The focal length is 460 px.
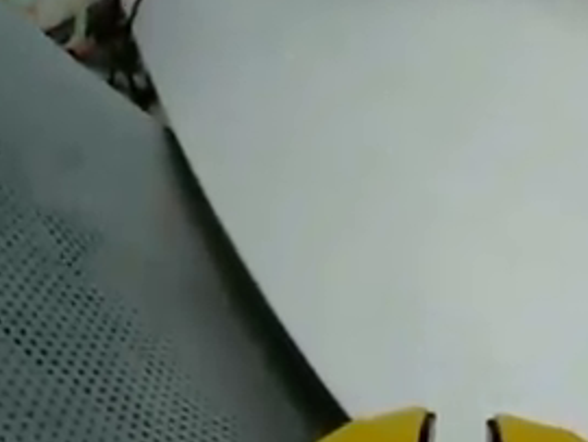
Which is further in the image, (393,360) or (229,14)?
(229,14)

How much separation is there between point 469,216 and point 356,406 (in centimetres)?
9.4

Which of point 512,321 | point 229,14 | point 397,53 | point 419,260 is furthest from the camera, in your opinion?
point 229,14

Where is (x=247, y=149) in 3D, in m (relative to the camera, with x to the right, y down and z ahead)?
(-0.025, -0.036, 0.236)

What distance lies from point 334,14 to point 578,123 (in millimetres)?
177

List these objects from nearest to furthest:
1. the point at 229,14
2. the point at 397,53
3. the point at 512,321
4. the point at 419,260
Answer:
the point at 512,321, the point at 419,260, the point at 397,53, the point at 229,14

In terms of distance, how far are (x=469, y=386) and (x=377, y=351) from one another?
3.6 cm

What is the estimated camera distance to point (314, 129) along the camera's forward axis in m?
0.234

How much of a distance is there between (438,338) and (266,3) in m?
0.266

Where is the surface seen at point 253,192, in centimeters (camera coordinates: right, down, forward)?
(-1.9, -1.3, 21.9)

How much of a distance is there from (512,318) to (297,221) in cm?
10.1

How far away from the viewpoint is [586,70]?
0.224m

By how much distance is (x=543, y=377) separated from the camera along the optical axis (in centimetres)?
14.5

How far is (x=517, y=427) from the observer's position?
0.091m

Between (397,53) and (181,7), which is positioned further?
(181,7)

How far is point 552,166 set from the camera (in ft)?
0.631

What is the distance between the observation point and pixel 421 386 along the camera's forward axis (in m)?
0.155

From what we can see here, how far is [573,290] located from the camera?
0.159m

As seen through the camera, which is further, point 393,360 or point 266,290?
point 266,290

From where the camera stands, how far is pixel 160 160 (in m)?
0.243

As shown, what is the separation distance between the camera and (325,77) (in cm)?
25.5

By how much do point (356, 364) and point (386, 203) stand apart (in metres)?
0.073

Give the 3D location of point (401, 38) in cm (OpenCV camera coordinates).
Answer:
(6.2, -11.3, 26.4)
